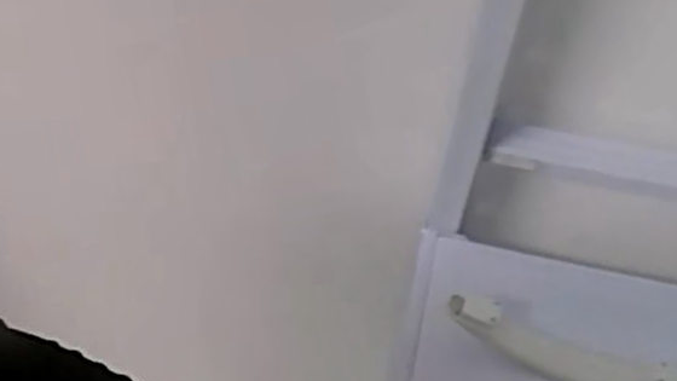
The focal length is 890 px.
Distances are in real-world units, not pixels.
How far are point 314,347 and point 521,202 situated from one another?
277mm

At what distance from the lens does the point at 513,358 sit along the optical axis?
25.39 inches

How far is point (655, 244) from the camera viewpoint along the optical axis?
0.780 m

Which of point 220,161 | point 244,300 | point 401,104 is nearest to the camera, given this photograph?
point 401,104

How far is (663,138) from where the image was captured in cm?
65.6

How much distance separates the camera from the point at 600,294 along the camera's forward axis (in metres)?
0.734

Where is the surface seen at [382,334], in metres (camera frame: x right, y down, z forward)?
(0.043, 0.144, 0.896)

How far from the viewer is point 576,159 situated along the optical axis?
647mm

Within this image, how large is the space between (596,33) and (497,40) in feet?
0.360

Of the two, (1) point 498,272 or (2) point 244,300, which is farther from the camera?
(2) point 244,300

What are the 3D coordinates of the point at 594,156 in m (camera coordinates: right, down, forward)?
(0.177, -0.023, 0.646)

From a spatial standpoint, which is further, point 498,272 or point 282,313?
point 282,313

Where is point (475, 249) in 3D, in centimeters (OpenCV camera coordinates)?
(10.8, 4.8, 72.6)

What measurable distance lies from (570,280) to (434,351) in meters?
0.132

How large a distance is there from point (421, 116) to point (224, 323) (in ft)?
1.360

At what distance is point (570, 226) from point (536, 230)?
0.092 ft

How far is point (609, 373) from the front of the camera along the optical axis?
2.076 ft

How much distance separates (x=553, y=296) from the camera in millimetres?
727

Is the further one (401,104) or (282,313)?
(282,313)

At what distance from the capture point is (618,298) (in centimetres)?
73.5

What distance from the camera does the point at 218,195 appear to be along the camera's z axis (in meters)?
0.835

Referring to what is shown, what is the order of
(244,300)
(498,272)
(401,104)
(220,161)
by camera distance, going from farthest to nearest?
(244,300) > (220,161) > (498,272) > (401,104)
